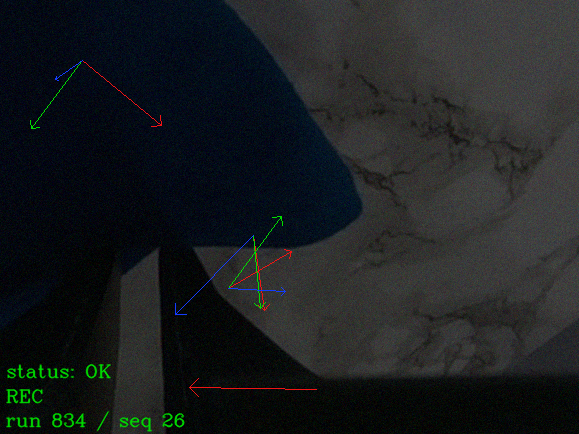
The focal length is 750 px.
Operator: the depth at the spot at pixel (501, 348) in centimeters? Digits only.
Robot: 34.7
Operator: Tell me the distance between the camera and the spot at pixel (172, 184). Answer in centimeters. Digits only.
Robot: 14.1
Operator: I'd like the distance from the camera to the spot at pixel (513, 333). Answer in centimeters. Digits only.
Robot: 33.8
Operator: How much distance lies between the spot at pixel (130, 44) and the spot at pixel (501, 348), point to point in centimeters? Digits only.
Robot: 27.4
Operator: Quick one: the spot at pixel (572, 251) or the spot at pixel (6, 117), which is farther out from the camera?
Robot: spot at pixel (572, 251)
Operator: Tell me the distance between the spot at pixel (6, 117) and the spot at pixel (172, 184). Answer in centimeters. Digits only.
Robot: 3.7
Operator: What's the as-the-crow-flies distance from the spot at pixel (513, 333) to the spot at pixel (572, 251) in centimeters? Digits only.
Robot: 5.5
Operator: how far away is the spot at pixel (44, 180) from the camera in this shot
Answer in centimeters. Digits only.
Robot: 12.7
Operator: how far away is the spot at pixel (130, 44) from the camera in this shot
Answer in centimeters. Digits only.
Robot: 11.2
